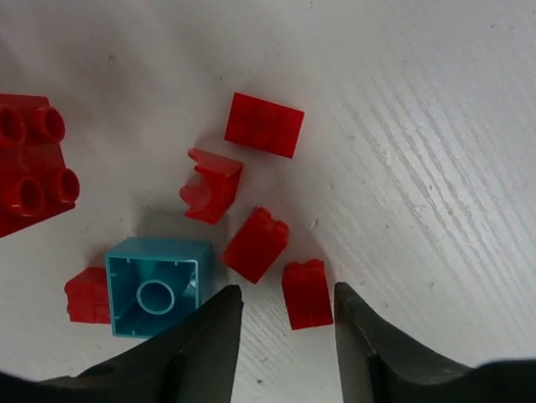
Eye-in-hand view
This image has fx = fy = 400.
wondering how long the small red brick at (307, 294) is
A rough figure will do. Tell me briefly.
It's about 24 mm long.
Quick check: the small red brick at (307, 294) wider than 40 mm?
Nope
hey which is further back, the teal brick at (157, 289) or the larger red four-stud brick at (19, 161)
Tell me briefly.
The teal brick sits farther back.
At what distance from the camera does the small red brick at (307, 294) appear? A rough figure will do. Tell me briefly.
About 146 mm from the camera.
